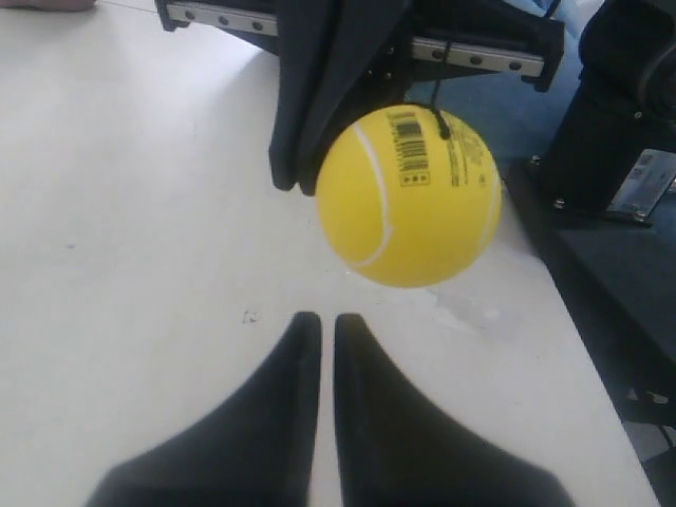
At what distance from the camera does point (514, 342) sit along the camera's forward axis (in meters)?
0.339

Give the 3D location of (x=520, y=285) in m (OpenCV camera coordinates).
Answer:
(0.137, 0.041, 0.387)

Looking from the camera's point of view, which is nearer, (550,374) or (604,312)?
(550,374)

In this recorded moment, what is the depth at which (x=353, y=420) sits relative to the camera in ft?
0.247

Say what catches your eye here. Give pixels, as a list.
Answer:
- ball [407, 196]

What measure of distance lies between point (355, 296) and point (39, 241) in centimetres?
19.9

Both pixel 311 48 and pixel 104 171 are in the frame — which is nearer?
pixel 311 48

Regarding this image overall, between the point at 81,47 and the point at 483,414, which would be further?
the point at 81,47

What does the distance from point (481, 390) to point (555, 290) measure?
129 mm

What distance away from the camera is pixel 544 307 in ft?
1.225

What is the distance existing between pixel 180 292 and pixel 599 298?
299 mm

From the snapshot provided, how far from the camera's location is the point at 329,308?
12.80 inches

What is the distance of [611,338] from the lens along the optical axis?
15.61 inches

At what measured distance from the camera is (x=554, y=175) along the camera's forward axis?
1.423 feet

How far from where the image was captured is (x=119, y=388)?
25.6 centimetres

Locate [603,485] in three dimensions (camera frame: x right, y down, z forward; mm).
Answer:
(138, 132, 270)

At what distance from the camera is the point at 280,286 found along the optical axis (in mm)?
332

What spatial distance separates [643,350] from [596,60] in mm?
218
